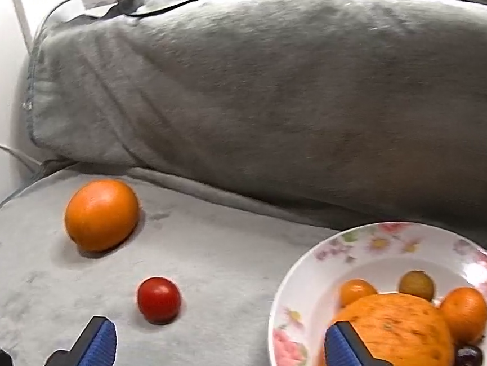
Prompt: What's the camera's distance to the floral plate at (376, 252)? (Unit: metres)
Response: The distance from the camera to the floral plate at (376, 252) is 0.233m.

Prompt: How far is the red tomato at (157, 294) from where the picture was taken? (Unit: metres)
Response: Seen from the camera, the red tomato at (157, 294) lies at a depth of 0.236m.

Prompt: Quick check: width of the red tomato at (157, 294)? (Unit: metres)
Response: For the red tomato at (157, 294), the width is 0.031m.

